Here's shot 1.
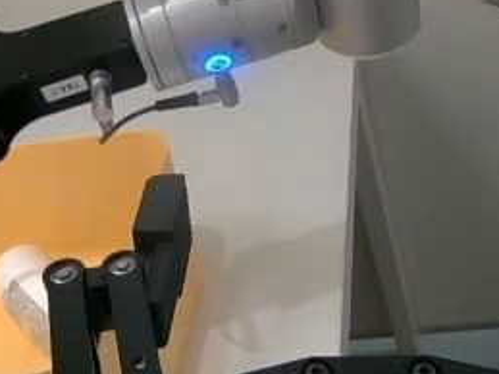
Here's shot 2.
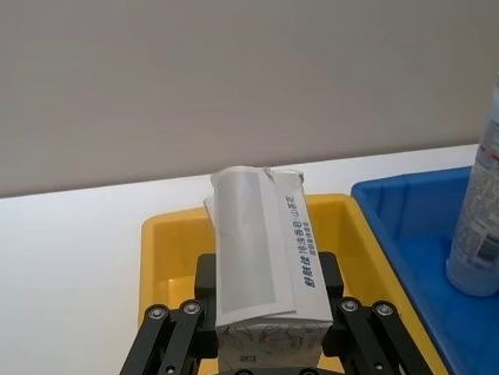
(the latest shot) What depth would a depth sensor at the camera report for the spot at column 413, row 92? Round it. 56 centimeters
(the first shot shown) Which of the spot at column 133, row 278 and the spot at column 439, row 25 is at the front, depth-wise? The spot at column 133, row 278
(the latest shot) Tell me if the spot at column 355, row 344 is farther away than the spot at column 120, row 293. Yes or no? No
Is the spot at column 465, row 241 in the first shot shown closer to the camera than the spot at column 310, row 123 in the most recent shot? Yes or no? No
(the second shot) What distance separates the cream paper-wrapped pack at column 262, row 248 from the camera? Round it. 14 centimeters
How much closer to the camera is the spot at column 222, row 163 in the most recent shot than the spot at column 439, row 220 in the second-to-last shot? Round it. 59 centimeters
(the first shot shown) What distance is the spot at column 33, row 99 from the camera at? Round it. 36 centimeters
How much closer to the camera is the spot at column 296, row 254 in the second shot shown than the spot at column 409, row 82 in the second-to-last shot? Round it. 85 centimeters
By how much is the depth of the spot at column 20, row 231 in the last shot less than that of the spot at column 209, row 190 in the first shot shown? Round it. 19 centimeters
